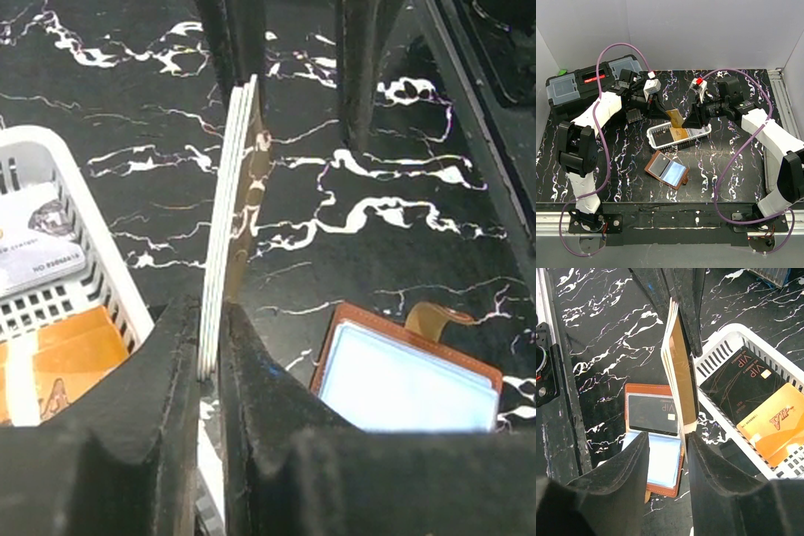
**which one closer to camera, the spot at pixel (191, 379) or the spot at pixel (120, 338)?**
the spot at pixel (191, 379)

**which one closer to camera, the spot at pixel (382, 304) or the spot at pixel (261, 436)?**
the spot at pixel (261, 436)

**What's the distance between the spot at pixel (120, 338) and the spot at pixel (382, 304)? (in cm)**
about 16.2 cm

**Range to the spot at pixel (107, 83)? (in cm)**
about 41.2 cm

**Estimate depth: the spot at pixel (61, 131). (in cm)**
about 38.7 cm

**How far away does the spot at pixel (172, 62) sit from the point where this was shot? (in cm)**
about 43.5 cm

